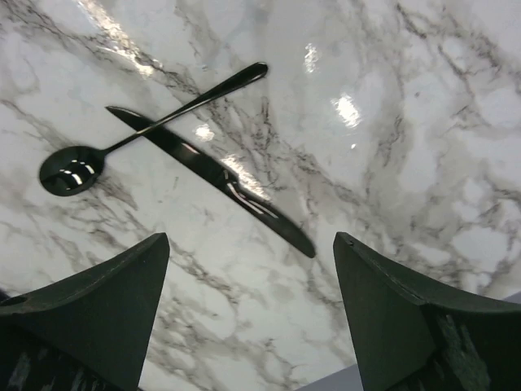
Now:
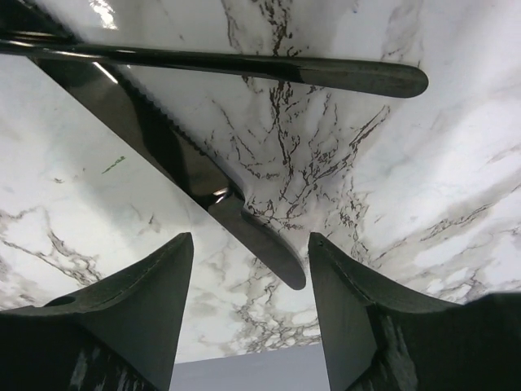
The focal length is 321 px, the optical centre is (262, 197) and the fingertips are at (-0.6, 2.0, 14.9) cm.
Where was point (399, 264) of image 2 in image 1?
[394, 195]
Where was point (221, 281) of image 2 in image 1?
[272, 253]
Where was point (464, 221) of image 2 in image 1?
[399, 137]
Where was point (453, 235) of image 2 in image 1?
[405, 151]
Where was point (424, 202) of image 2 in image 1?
[345, 134]
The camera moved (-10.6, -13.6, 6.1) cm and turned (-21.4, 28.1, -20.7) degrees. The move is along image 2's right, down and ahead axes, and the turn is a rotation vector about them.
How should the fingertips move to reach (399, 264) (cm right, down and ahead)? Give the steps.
Same point in image 1: (394, 195)
Lens distortion: small
Corrected for the turn = (394, 195) rotated by (21.4, -28.1, 20.7) degrees = (248, 93)
Disparity in y = 93 - 264 = -171 px
Pixels from centre = 93 - 197 = -104 px
Depth = (focal length * move down - pixels from centre * move ahead) / disparity = (321 * (-13.6) - (-104) * 6.1) / (-171) = (-4365.6 - (-634.4)) / (-171) = -3731.2 / (-171) = 21.8 cm
Right of the camera = (x - centre x) * depth / focal length = (399 - 262) * 21.8 / 321 = 9.3 cm
Down from the camera = (y - centre y) * depth / focal length = (264 - 197) * 21.8 / 321 = 4.6 cm
From the fingertips = (right, down, depth) - fingertips = (9.3, 4.6, 21.8) - (-0.6, 2.0, 14.9) = (9.9, 2.6, 6.9) cm
If I closed now, would that point be between the fingertips? no
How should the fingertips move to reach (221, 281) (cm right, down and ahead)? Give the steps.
Same point in image 1: (272, 253)
Lens distortion: small
Corrected for the turn = (272, 253) rotated by (21.4, -28.1, 20.7) degrees = (104, 99)
Disparity in y = 99 - 281 = -182 px
Pixels from centre = 99 - 197 = -98 px
Depth = (focal length * move down - pixels from centre * move ahead) / disparity = (321 * (-13.6) - (-98) * 6.1) / (-182) = (-4365.6 - (-597.8)) / (-182) = -3767.8 / (-182) = 20.7 cm
Right of the camera = (x - centre x) * depth / focal length = (221 - 262) * 20.7 / 321 = -2.6 cm
Down from the camera = (y - centre y) * depth / focal length = (281 - 197) * 20.7 / 321 = 5.4 cm
From the fingertips = (right, down, depth) - fingertips = (-2.6, 5.4, 20.7) - (-0.6, 2.0, 14.9) = (-2.0, 3.4, 5.8) cm
If I closed now, would that point be between the fingertips? no
